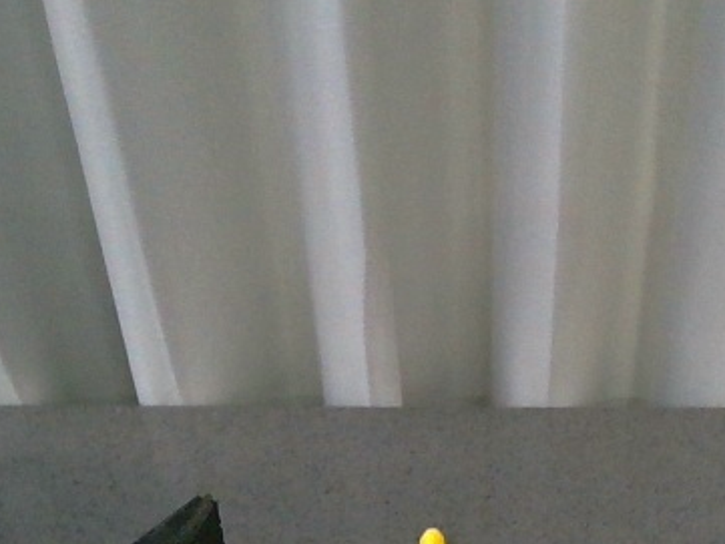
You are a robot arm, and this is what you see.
Query: How far does the point at 715,380 lie from the point of view of this shot?
A: 1316 mm B: 298 mm C: 142 mm D: 626 mm
Result: D
Query: For this image, determine the depth of the point at 629,151.
A: 1746 mm B: 1007 mm C: 581 mm D: 335 mm
Result: C
Query: What's the camera depth reading for the point at 669,129?
A: 890 mm B: 571 mm
Result: B
Query: How far would I have to move to get from the point at 629,151 to the point at 539,159 in a straight line?
A: 79 mm B: 19 mm C: 9 mm D: 39 mm
Result: A
Query: Which of the point at 539,159 and the point at 643,540 is the camera farther from?
A: the point at 643,540 B: the point at 539,159
Result: B
